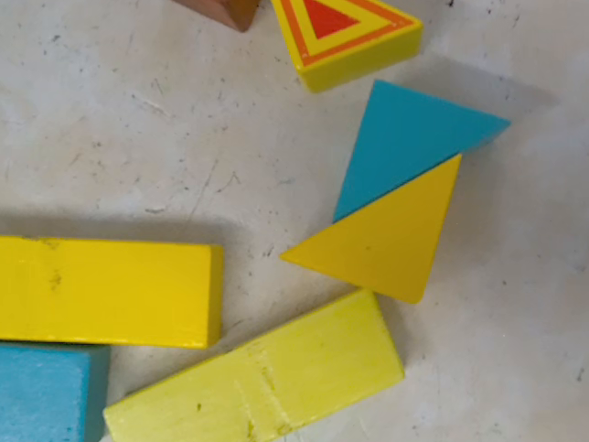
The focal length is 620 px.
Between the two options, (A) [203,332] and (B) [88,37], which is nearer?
(A) [203,332]

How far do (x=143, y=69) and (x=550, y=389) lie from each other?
0.541 feet

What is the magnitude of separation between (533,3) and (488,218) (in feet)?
0.223

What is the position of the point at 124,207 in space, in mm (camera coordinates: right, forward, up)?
(-54, 213, 4)

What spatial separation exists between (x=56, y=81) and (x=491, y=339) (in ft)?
0.538

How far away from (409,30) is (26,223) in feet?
0.454

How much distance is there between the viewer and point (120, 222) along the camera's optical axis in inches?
8.37

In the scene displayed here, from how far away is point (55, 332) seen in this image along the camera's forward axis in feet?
0.660

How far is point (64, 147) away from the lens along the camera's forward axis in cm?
21.6

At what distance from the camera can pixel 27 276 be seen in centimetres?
20.2

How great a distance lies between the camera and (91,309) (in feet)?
0.652

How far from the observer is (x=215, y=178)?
0.208 metres

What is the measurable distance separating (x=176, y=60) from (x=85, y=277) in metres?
0.071

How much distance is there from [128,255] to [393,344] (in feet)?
0.278

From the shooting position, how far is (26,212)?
218 mm

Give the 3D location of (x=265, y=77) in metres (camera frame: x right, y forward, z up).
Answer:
(-0.008, 0.206, 0.044)

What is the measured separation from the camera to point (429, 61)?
197 millimetres

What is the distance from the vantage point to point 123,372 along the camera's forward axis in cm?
21.1

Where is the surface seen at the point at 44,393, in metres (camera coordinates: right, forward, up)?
(-0.074, 0.200, -0.049)
